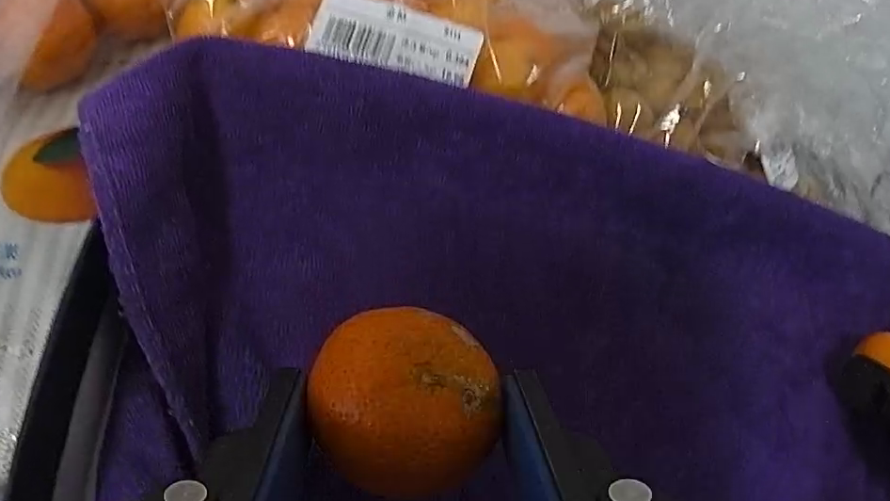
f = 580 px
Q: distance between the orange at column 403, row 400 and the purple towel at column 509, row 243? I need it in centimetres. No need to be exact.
Around 9 cm, point to point.
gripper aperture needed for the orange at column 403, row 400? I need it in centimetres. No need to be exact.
Close to 4 cm.
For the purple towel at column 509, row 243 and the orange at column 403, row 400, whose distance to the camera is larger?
The purple towel, by depth.
